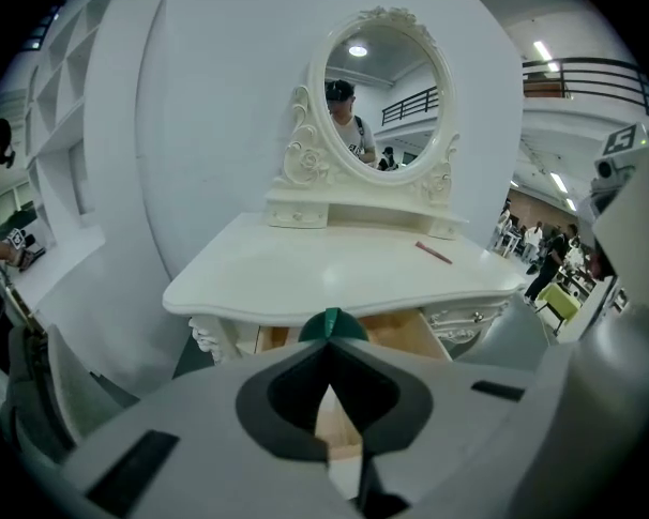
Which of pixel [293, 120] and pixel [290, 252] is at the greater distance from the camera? Pixel [293, 120].
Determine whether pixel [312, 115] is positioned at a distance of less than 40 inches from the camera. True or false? True.
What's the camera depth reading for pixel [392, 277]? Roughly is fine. 12 inches.
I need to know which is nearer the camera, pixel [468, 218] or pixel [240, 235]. Pixel [240, 235].
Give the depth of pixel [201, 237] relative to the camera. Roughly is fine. 24 inches.
